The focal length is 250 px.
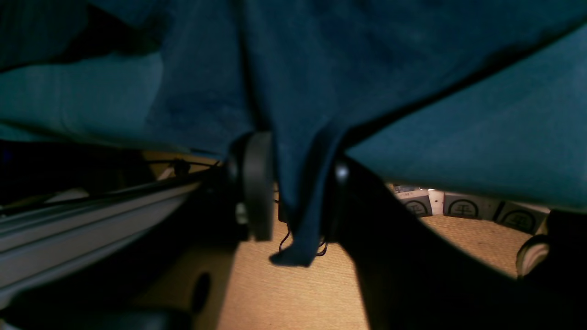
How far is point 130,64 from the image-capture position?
16.2 cm

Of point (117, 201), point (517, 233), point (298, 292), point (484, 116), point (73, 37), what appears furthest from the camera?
point (298, 292)

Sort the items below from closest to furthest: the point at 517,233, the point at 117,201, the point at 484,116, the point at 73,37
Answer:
the point at 484,116 → the point at 73,37 → the point at 117,201 → the point at 517,233

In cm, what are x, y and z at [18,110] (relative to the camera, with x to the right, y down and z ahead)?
(-26.5, -5.3, 23.6)

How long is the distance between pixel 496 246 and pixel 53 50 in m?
0.994

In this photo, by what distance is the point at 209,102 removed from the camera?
124 mm

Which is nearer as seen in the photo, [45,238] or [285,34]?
[285,34]

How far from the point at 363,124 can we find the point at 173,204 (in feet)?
1.035

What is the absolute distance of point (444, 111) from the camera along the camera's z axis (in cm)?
9.2

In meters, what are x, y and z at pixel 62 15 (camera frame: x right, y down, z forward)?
(-0.170, -0.110, 0.180)

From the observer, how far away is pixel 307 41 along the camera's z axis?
0.103 m

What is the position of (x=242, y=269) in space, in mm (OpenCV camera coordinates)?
(-232, 475, 1142)

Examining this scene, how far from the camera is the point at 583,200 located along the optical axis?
8.5 cm

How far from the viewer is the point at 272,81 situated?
0.103 m

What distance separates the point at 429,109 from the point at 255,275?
45.85 inches

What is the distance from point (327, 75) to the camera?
10.3 cm

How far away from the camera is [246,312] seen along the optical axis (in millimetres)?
1167

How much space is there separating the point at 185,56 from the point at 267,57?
0.049 m

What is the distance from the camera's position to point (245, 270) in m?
1.138

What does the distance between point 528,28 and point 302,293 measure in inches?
43.35

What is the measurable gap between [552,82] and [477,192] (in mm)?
45

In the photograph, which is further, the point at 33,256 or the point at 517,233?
the point at 517,233

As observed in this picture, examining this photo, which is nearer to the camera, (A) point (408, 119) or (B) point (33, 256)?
(A) point (408, 119)
